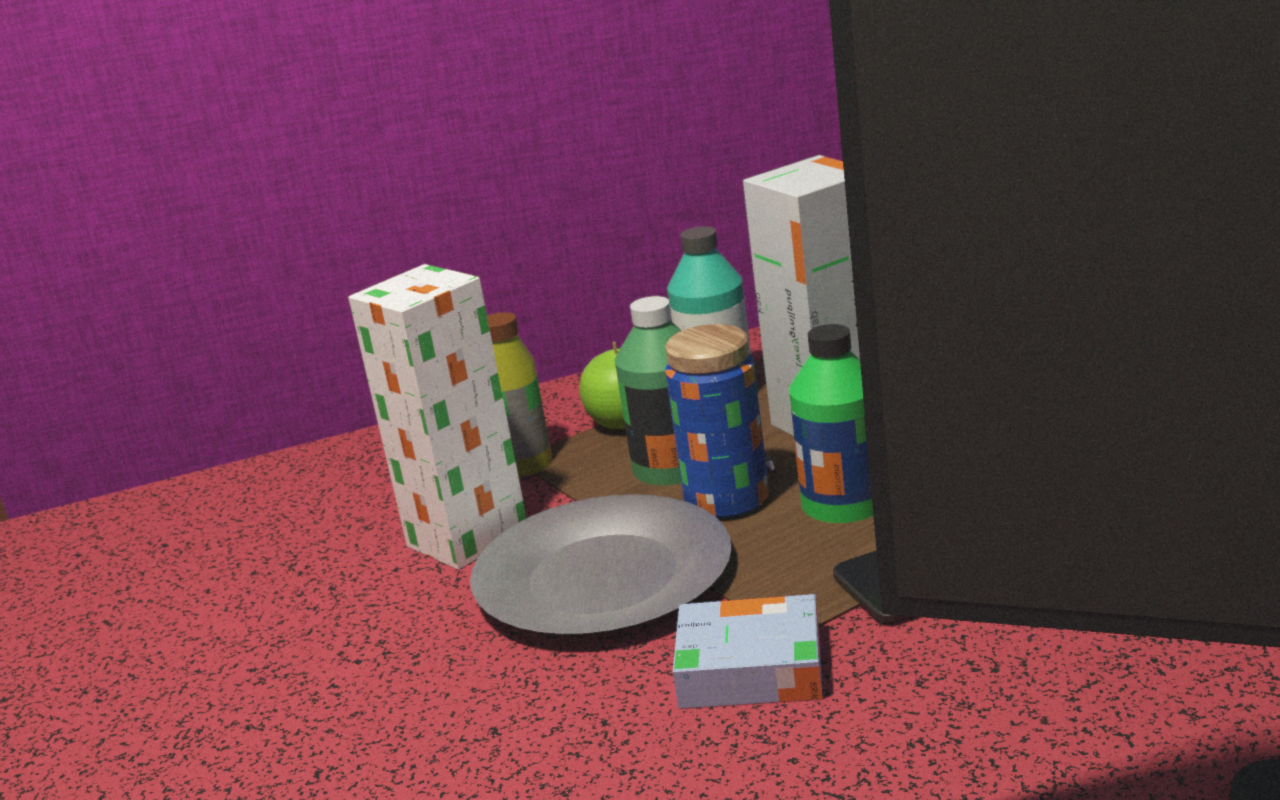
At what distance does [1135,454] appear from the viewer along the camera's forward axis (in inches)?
26.12

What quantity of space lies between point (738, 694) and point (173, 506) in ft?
1.936

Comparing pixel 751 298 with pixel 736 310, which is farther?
pixel 751 298

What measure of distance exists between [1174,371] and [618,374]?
590 millimetres

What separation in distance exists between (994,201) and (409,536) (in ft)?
2.107

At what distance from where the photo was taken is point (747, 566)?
106.8cm

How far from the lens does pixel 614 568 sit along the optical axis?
1.083 m

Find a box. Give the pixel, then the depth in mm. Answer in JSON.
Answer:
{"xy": [747, 652], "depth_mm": 928}

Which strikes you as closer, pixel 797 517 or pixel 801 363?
pixel 797 517

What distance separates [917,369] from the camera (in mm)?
683

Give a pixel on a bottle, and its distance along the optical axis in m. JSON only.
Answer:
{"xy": [520, 395], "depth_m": 1.217}

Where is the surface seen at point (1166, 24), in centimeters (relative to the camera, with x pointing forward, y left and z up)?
(58.2, -20.1, 14.4)

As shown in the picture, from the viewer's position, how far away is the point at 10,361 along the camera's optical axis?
145.0 cm

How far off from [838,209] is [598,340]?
529mm

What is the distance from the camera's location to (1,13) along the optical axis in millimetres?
1340

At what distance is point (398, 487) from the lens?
114.0cm

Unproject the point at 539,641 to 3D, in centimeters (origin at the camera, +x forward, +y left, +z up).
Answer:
(102.3, 6.8, -16.2)

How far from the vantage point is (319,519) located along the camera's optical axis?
123.0 centimetres

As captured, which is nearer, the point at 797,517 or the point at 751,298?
the point at 797,517
